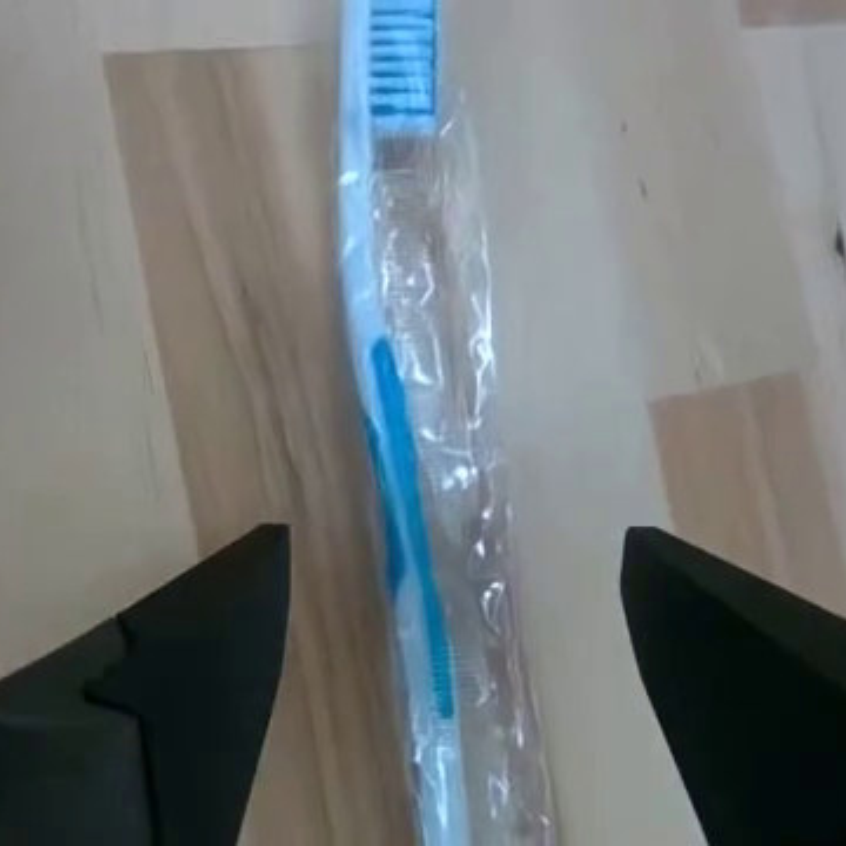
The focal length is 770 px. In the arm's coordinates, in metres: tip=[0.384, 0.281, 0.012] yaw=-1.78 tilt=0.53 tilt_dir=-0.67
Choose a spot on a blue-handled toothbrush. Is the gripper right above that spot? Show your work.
Blue-handled toothbrush: at (398, 447)
Going straight down, the gripper lands at: (430, 552)
Offset right in the image ≈ -0.005 m
Offset up in the image ≈ 0.016 m
Image right, in the arm's axes = (cos(yaw), sin(yaw)) = (cos(-1.78), sin(-1.78)) = (-0.208, -0.978)
Image up, in the arm's axes = (-sin(yaw), cos(yaw)) = (0.978, -0.208)
Move = offset right × image right + offset up × image up = -0.005 × (-0.208, -0.978) + 0.016 × (0.978, -0.208) = (0.017, 0.002) m
Target = tip + move = (0.384, 0.281) + (0.017, 0.002) = (0.401, 0.283) m
Distance to move = √(0.017² + 0.002²) = 0.017 m
Lined up (within 0.02 m)? 0.017 < 0.02, so yes
